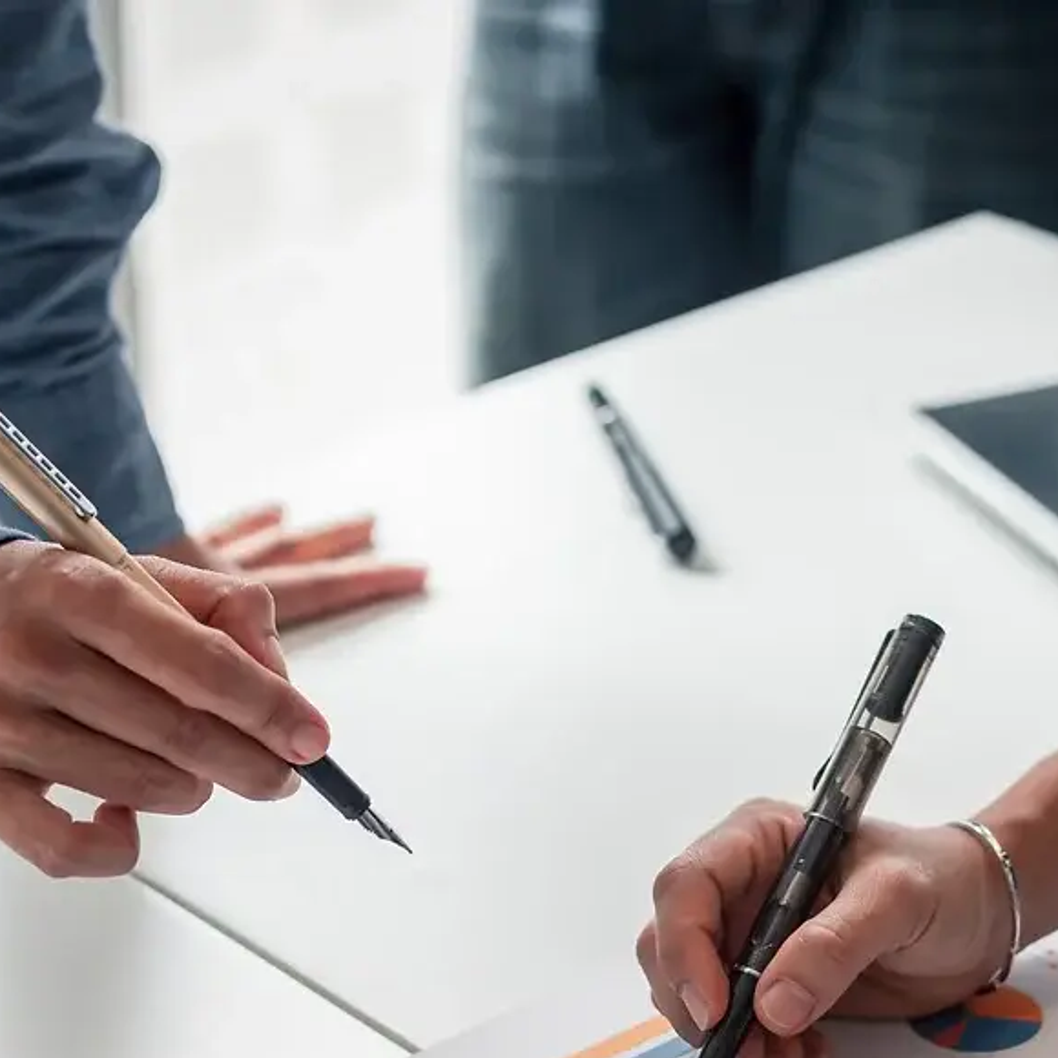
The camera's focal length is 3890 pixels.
Give me the depth of the pen clip seen at [20, 447]. In inches, please. 38.6 inches.
dist the black pen seen at [812, 854] to the pen clip seen at [20, 447]? In inches, please. 9.1 inches.
